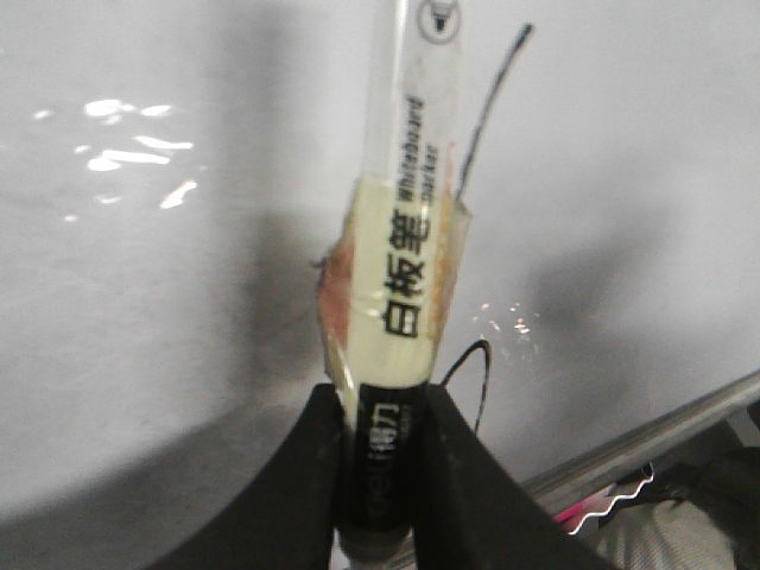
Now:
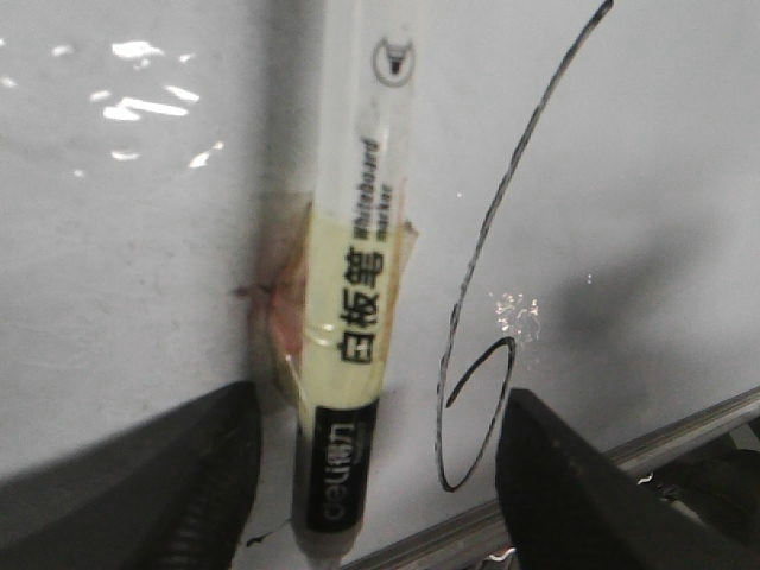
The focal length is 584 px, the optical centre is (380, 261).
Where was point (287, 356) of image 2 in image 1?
moved
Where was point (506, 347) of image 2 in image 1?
[481, 349]
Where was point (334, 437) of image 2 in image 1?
moved
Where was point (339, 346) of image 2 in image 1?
moved
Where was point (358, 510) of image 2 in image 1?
moved
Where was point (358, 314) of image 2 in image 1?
moved
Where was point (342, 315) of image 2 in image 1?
moved
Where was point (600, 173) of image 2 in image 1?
[549, 180]
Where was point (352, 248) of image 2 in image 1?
moved
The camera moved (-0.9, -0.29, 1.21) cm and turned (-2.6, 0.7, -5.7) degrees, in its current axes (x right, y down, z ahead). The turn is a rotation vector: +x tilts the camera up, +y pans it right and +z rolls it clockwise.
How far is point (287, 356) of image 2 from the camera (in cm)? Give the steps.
Match in image 1: it moved, so can't triangulate
Estimated depth: about 10.5 cm
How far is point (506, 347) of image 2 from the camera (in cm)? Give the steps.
Match in image 1: (481, 349)
Lens distortion: small
With the camera's turn undone = (481, 349) rotated by (2.6, -0.7, 5.7) degrees = (465, 331)
Parallax in x = 465 - 506 = -41 px
Pixels from centre = 465 - 380 = 85 px
Depth = (focal length * move right - pixels from centre * move ahead) / parallax = (584 * (-0.9) - 85 * 1.21) / (-41) = (-525.6 - 102.85) / (-41) = -628.45 / (-41) = 15.3 cm
